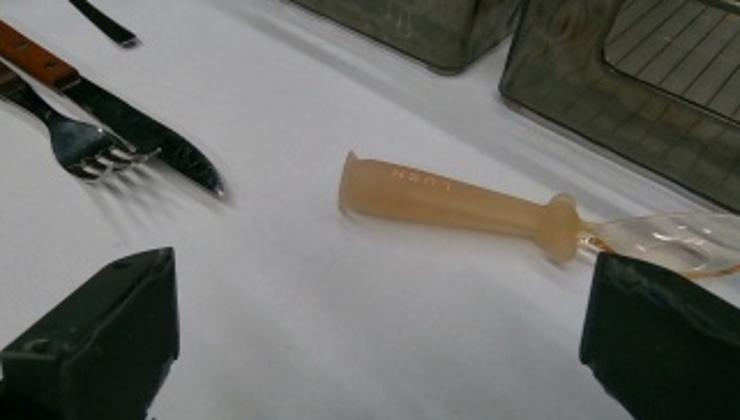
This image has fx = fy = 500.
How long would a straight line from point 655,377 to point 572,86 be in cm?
14.4
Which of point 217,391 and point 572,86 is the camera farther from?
point 572,86
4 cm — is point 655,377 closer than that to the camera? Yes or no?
no
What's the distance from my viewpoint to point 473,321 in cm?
15.0
